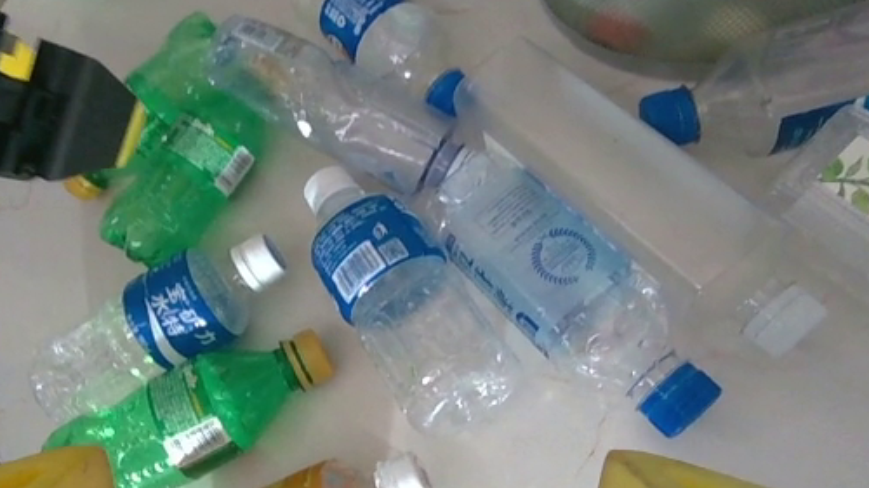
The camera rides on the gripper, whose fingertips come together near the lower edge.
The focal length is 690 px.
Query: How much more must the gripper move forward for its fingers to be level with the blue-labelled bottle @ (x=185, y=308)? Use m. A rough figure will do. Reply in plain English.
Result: Only counting the approach direction, the blue-labelled bottle @ (x=185, y=308) is forward of the fingertip plane by 0.25 m.
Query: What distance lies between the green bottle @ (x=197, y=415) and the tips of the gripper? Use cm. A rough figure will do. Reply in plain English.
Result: The gap from the gripper tips to the green bottle @ (x=197, y=415) is around 27 cm.
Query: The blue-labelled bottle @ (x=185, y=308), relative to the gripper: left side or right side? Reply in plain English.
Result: To reach the blue-labelled bottle @ (x=185, y=308), the hand has to go left.
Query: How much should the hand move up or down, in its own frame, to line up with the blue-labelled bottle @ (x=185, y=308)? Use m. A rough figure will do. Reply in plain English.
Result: The up/down offset of the blue-labelled bottle @ (x=185, y=308) from the tool axis, in the gripper's frame, is 0.13 m down.
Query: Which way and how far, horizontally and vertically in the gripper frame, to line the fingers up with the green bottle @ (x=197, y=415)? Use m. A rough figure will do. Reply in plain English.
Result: The in-plane displacement from the gripper axis to the green bottle @ (x=197, y=415) amounts to 0.08 m left and 0.17 m down.
